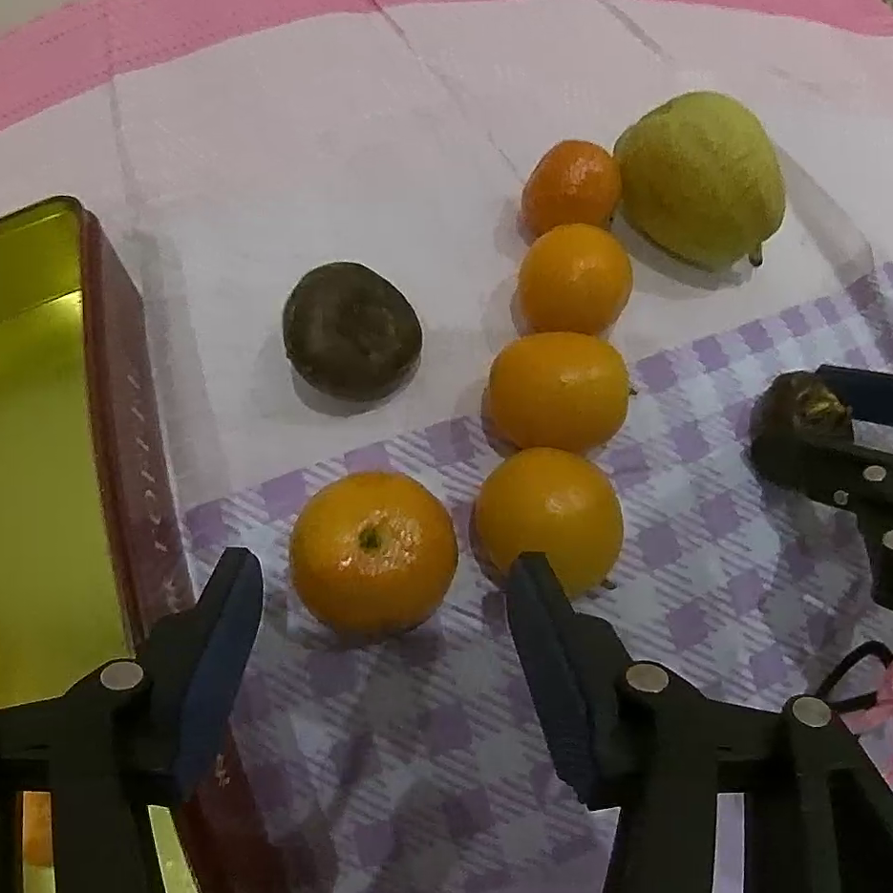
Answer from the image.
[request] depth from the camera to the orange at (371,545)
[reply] Looks like 0.131 m.
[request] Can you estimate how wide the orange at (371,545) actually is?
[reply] About 0.040 m across.
